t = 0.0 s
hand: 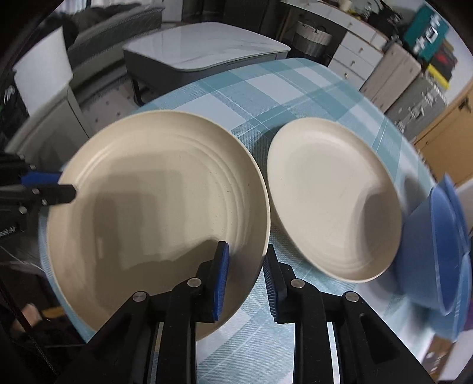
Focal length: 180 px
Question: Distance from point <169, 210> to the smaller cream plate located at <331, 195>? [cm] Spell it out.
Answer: eighteen centimetres

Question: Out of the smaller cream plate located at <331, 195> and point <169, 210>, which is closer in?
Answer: point <169, 210>

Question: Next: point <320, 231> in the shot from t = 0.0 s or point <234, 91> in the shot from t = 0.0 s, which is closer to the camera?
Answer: point <320, 231> in the shot from t = 0.0 s

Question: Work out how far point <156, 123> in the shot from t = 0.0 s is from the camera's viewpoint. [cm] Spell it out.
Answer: fifteen centimetres

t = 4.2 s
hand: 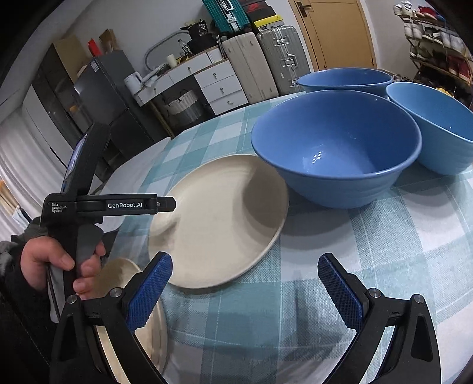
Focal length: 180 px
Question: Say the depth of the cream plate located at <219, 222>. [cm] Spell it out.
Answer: twenty-two centimetres

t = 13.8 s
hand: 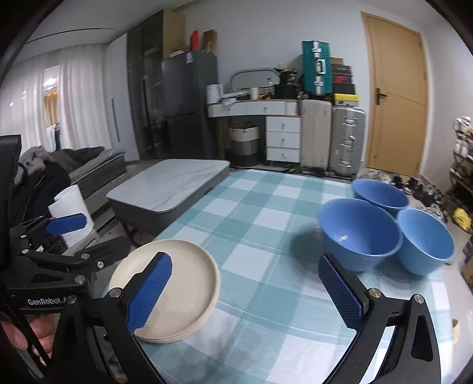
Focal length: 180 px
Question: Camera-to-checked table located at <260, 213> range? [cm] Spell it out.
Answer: forty-six centimetres

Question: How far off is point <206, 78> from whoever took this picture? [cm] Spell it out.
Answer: one hundred seventy-three centimetres

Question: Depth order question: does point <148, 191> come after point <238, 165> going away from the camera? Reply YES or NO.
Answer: NO

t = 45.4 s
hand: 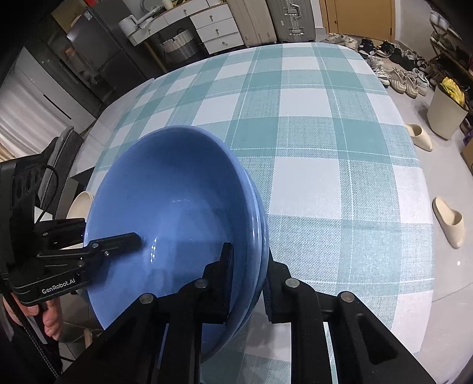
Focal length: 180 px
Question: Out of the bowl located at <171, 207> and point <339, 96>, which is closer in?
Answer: the bowl located at <171, 207>

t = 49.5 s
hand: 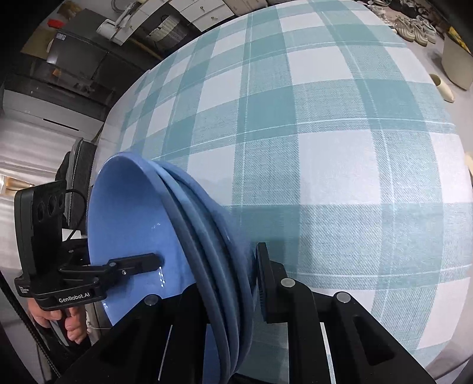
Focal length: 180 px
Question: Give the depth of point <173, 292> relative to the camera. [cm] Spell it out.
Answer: sixteen centimetres

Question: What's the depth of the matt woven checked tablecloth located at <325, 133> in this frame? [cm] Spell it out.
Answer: sixteen centimetres

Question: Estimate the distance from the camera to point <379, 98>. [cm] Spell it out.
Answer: thirteen centimetres

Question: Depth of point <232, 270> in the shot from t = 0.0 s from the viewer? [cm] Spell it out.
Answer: thirteen centimetres

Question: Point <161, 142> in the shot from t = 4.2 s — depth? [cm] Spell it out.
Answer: eighty-seven centimetres

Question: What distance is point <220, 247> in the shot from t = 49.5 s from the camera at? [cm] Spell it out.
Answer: eight centimetres

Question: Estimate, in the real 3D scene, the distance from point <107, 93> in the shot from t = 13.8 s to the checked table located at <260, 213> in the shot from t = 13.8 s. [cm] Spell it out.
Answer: three hundred thirty-seven centimetres

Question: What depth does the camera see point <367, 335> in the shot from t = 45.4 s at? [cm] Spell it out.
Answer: four centimetres

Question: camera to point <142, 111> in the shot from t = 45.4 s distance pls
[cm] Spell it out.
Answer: thirty-nine centimetres

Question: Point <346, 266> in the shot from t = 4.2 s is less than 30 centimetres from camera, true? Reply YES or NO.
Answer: YES

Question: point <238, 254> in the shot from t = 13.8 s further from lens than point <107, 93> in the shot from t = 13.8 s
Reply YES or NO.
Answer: NO

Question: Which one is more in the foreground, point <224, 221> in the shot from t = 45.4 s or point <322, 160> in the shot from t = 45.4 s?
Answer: point <224, 221> in the shot from t = 45.4 s

